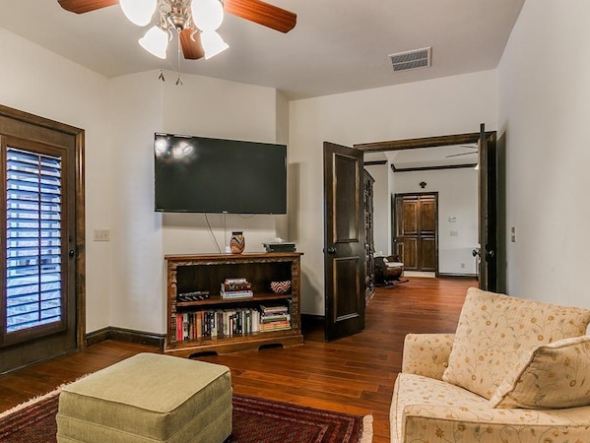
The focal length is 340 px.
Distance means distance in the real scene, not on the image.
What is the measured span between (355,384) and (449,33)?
9.51 ft

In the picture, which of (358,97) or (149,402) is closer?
(149,402)

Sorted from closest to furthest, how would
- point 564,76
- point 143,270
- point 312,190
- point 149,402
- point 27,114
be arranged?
point 149,402, point 564,76, point 27,114, point 143,270, point 312,190

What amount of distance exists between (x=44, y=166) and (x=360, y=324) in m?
3.45

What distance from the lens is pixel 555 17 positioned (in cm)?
185

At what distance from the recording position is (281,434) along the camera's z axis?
1.88m

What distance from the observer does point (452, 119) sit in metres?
3.65

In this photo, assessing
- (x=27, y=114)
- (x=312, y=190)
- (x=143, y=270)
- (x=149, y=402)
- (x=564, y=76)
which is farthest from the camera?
(x=312, y=190)

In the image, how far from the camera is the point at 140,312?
347 cm

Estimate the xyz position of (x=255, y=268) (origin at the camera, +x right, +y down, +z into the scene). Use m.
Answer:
(-0.43, 0.51, 3.74)

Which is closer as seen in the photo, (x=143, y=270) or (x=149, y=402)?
(x=149, y=402)

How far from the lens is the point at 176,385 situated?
1.59 m

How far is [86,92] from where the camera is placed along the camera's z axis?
3.41m

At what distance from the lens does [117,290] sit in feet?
11.7

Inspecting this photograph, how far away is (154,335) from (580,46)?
12.4 feet

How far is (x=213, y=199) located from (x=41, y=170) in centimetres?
147

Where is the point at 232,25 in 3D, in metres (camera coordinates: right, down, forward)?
(-0.48, -1.53, 2.68)

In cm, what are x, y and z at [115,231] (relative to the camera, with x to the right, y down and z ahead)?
(-186, 11, 357)

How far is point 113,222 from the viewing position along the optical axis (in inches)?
141

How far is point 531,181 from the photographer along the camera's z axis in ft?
7.55

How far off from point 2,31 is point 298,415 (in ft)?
11.9

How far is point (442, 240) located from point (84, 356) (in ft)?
25.8

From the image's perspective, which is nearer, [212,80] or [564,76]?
[564,76]
